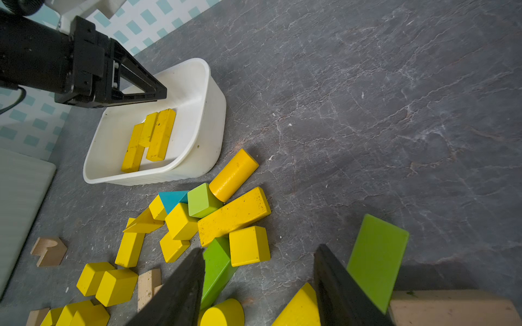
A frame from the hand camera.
### If the yellow cylinder at pixel (242, 165) tows the yellow cube at pixel (93, 272) behind it, which way is the pair heading in the image, left or right?
right

### Is the horizontal gap from the yellow cube at pixel (93, 272) to the right edge bigger than half the image width?
yes

### Sweeping a ruler's edge bottom-to-top across the picture, which object does it meet first, the yellow cylinder at pixel (242, 165) or the yellow cube at pixel (93, 272)?
the yellow cube

